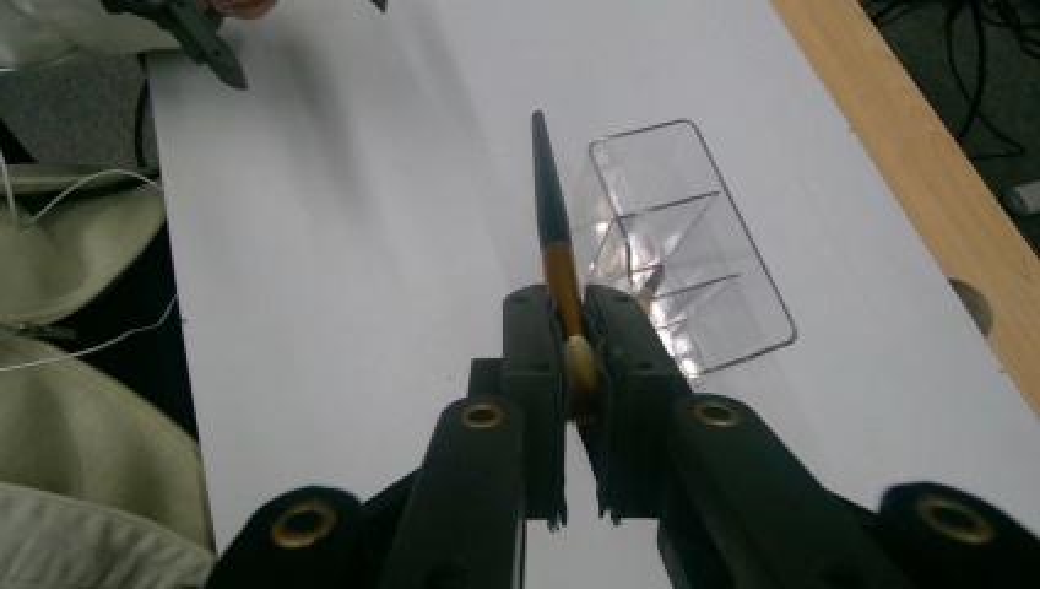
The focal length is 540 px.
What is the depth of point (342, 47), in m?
0.41
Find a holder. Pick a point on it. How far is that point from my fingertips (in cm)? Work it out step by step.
Where the fingertips would meet: pixel (561, 325), depth: about 11.2 cm
Holder: pixel (705, 261), depth: about 30.3 cm
Ahead = object depth - fingertip depth = 30.3 - 11.2 = 19.1 cm
Right of the fingertips: about 9.7 cm
Down from the fingertips: about -2.5 cm
Total distance = sqrt(ahead^2 + right^2 + down^2) = sqrt(19.1^2 + 9.7^2 + (-2.5)^2) = 21.6 cm
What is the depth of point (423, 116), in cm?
39.4
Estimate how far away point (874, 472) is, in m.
0.33
